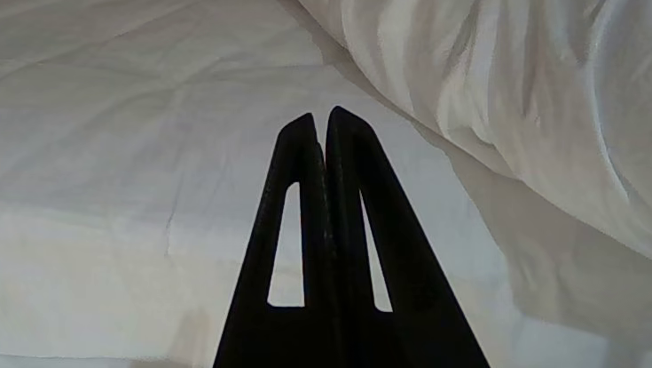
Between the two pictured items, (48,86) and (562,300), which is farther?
(48,86)

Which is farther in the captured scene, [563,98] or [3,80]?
[3,80]

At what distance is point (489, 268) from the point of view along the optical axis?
1.458 feet

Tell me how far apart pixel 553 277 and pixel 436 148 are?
12.8 cm

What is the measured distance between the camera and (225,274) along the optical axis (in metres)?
0.45

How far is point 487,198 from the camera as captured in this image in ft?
1.50

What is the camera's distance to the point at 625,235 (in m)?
0.43

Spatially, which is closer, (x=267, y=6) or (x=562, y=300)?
(x=562, y=300)

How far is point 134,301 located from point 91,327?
67mm

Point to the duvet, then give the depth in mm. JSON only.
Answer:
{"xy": [591, 7], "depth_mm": 405}

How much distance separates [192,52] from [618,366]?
453mm

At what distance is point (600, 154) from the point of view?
411mm

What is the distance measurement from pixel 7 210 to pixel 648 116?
473 mm

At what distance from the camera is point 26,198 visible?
44.4 centimetres

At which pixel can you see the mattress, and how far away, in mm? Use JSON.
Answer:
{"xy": [57, 96], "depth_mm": 491}

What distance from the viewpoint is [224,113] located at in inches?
19.30

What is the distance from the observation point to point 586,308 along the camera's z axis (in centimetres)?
45.9

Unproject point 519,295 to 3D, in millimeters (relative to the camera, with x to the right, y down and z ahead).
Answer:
(142, 83, 454)

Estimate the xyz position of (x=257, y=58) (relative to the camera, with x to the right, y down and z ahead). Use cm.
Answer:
(-6.6, -11.9, 54.3)
